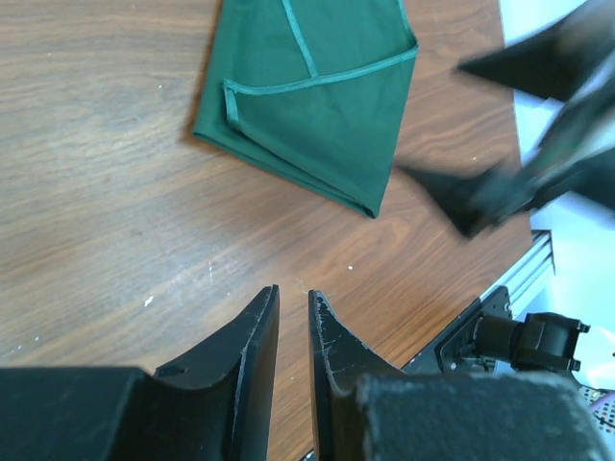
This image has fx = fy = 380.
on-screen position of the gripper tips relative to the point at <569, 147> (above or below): below
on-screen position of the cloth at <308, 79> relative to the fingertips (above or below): above
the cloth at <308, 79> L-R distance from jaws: right 5 millimetres
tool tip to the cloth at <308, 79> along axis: 279 millimetres
